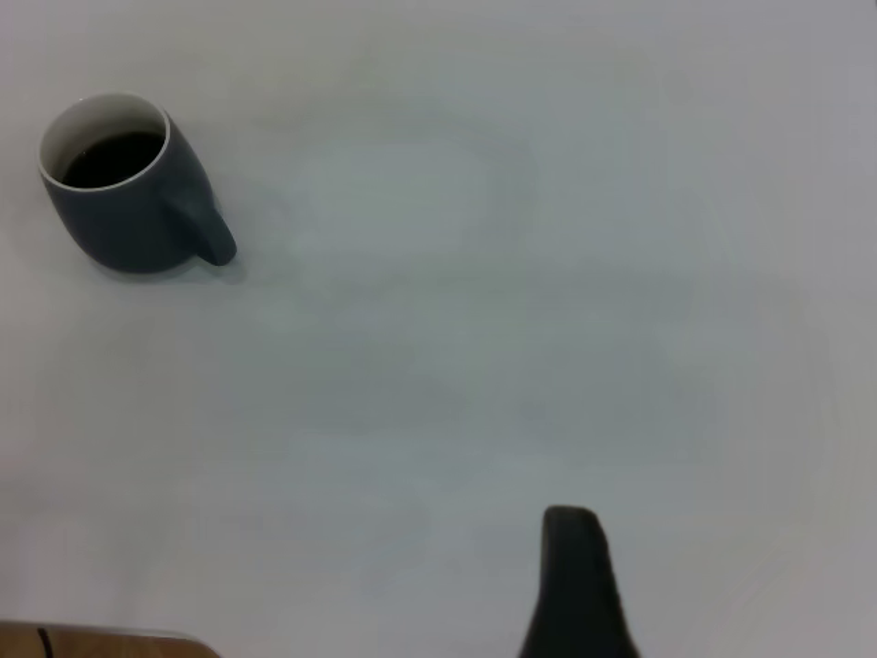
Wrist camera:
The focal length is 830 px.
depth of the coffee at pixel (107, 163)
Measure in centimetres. Approximately 54.0 centimetres
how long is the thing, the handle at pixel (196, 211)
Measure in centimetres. Approximately 5.6 centimetres
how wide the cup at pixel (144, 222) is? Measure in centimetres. Approximately 9.0 centimetres
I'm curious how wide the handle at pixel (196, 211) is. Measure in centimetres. Approximately 2.3 centimetres
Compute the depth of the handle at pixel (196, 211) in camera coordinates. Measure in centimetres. Approximately 51.6 centimetres
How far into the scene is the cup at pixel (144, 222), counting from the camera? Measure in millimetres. Approximately 510 millimetres
